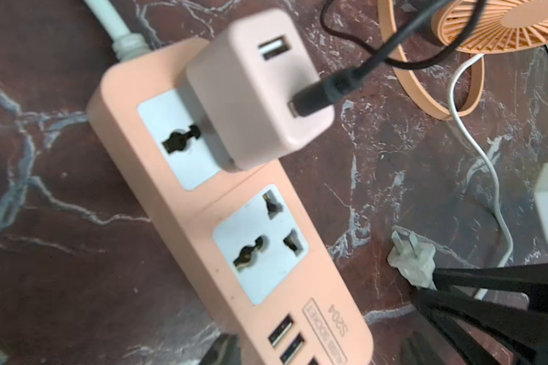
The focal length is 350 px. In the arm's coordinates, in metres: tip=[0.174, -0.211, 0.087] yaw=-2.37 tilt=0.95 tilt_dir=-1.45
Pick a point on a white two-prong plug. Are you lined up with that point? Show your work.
White two-prong plug: pixel (413, 260)
Where the gripper would land, going straight down: (229, 316)
Error right in the image ≈ 0.143 m
Error up in the image ≈ 0.013 m
Image right, in the arm's axes = (cos(yaw), sin(yaw)) = (cos(-2.37), sin(-2.37)) = (-0.717, -0.697)
Image up, in the arm's axes = (-sin(yaw), cos(yaw)) = (0.697, -0.717)
Move = error right × image right + error up × image up = 0.143 × (-0.717, -0.697) + 0.013 × (0.697, -0.717) = (-0.093, -0.109) m
Goal = tip + move = (0.174, -0.211) + (-0.093, -0.109) = (0.081, -0.320) m
Length of the move = √((-0.093)² + (-0.109)²) = 0.143 m
Lined up (within 0.02 m)? 0.143 ≥ 0.02, so no
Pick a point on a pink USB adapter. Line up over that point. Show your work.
Pink USB adapter: pixel (258, 90)
Where the gripper would land, going straight down: (229, 316)
Error right in the image ≈ -0.018 m, ignoring height (the point only appears right of the landing spot because of the viewpoint)
Error up in the image ≈ 0.066 m
Image right, in the arm's axes = (cos(yaw), sin(yaw)) = (cos(-2.37), sin(-2.37)) = (-0.717, -0.697)
Image up, in the arm's axes = (-sin(yaw), cos(yaw)) = (0.697, -0.717)
Move = error right × image right + error up × image up = -0.018 × (-0.717, -0.697) + 0.066 × (0.697, -0.717) = (0.059, -0.035) m
Goal = tip + move = (0.174, -0.211) + (0.059, -0.035) = (0.233, -0.246) m
Length of the move = √(0.059² + (-0.035)²) = 0.069 m
Lined up already (within 0.02 m)? 0.069 ≥ 0.02, so no
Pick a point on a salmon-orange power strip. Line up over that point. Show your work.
Salmon-orange power strip: pixel (253, 250)
Where the gripper would land, going straight down: (229, 316)
Error right in the image ≈ 0.010 m
Error up in the image ≈ 0.023 m
Image right, in the arm's axes = (cos(yaw), sin(yaw)) = (cos(-2.37), sin(-2.37)) = (-0.717, -0.697)
Image up, in the arm's axes = (-sin(yaw), cos(yaw)) = (0.697, -0.717)
Move = error right × image right + error up × image up = 0.010 × (-0.717, -0.697) + 0.023 × (0.697, -0.717) = (0.009, -0.023) m
Goal = tip + move = (0.174, -0.211) + (0.009, -0.023) = (0.183, -0.234) m
Length of the move = √(0.009² + (-0.023)²) = 0.025 m
Lined up already (within 0.02 m)? 0.025 ≥ 0.02, so no
